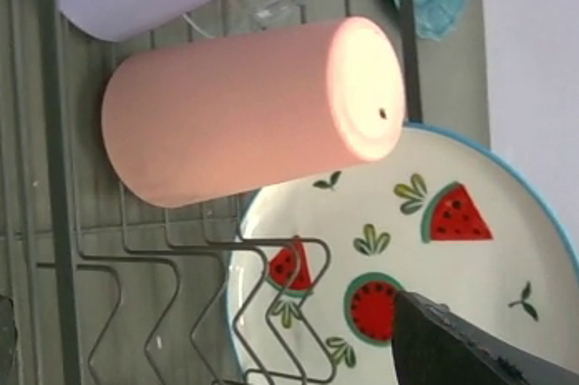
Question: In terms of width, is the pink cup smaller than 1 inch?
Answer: nope

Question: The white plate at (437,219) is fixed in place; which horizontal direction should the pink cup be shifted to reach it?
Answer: right

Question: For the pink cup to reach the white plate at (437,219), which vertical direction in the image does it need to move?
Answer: down

